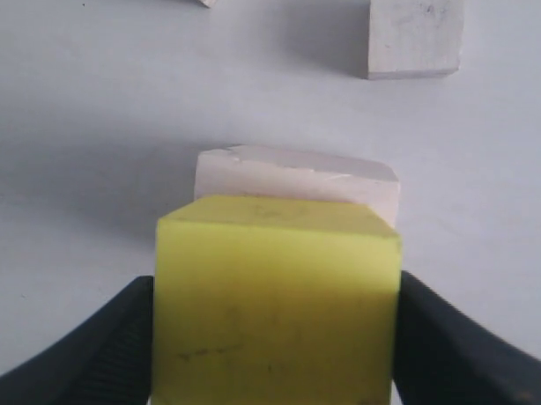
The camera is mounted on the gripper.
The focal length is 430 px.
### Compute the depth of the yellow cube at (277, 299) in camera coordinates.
Approx. 10.4 cm

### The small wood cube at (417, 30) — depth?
Approx. 19.0 cm

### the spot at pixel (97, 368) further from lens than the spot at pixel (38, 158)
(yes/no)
No

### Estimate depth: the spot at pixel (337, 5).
Approx. 23.2 cm

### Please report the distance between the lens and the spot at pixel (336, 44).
Approx. 23.5 cm

